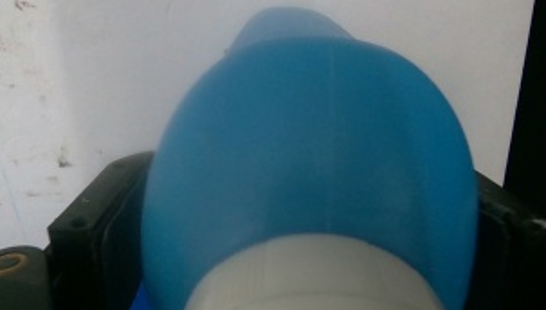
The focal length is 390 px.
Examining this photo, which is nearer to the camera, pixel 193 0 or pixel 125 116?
pixel 193 0

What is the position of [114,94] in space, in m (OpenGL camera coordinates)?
(-0.089, 0.034, -0.212)

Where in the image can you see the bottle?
[309,177]

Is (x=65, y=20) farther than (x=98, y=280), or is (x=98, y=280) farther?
(x=65, y=20)

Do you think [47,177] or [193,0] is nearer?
[193,0]

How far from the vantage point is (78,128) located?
0.219 metres

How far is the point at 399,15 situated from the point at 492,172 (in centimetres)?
10.4

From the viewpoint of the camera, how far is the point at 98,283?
68mm

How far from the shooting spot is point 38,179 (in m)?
0.231

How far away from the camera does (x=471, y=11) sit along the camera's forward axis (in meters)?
0.199

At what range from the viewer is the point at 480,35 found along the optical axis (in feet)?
0.664

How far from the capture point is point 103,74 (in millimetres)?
208

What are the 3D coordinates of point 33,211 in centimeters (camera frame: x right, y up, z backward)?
(-15.3, -3.6, -23.9)

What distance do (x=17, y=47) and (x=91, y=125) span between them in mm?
57

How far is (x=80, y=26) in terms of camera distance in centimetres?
19.9

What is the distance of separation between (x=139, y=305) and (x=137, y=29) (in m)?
0.156

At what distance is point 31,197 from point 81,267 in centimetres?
20.6

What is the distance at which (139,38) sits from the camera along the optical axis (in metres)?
0.202
